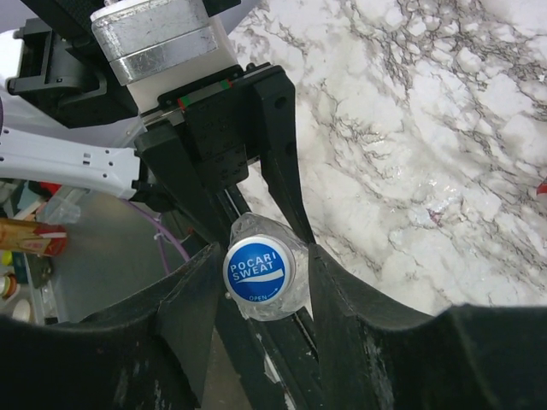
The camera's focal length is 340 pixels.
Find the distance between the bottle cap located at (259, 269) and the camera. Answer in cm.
14.0 centimeters
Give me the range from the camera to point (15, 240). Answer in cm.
69.8 centimeters
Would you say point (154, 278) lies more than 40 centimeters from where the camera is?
yes
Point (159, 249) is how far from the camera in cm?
62.9 centimeters
